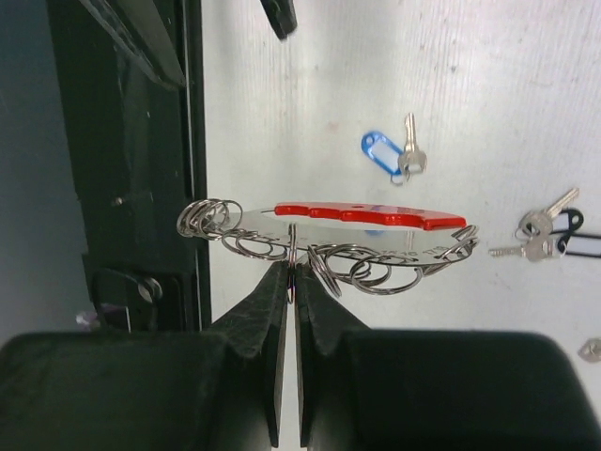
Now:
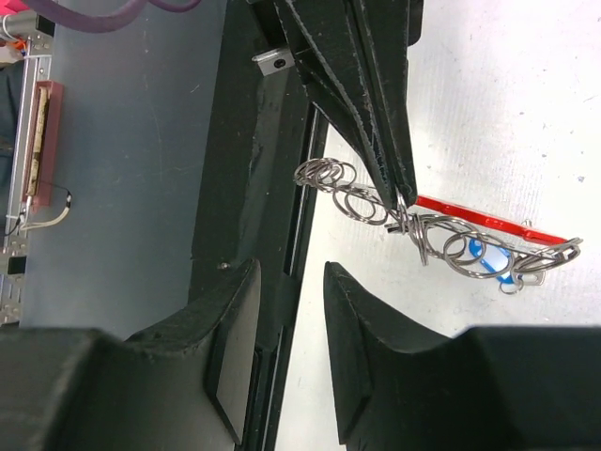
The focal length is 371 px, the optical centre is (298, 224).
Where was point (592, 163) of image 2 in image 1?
[461, 53]
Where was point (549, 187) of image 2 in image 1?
[427, 80]
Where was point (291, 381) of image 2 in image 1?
[216, 296]
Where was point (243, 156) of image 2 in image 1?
[108, 73]
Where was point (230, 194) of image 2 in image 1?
[104, 120]
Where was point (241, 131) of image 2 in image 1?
[97, 40]
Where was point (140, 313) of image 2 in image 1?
[35, 266]
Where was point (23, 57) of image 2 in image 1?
out of view
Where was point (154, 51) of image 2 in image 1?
out of view
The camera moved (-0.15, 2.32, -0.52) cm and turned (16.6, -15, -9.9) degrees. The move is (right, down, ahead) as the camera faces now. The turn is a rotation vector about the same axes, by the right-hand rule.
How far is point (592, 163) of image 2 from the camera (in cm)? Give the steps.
Same point in image 1: (461, 53)
Lens distortion: small
Corrected for the turn = (461, 53) rotated by (-16.6, 15, 9.9) degrees = (597, 194)
Shift in y = 194 − 163 = 31 px
Pixels from centre = 194 − 224 = -30 px
Depth = (focal length × move down − pixels from centre × move ahead) / shift = (371 × 2.32 − (-30) × (-0.52)) / 31 = (860.72 − 15.6) / 31 = 845.12 / 31 = 27.3 cm
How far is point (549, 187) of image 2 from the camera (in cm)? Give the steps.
Same point in image 1: (427, 80)
Lens distortion: small
Corrected for the turn = (427, 80) rotated by (-16.6, 15, 9.9) degrees = (554, 217)
Shift in y = 217 − 187 = 30 px
Pixels from centre = 217 − 224 = -7 px
Depth = (focal length × move down − pixels from centre × move ahead) / shift = (371 × 2.32 − (-7) × (-0.52)) / 30 = (860.72 − 3.64) / 30 = 857.08 / 30 = 28.6 cm
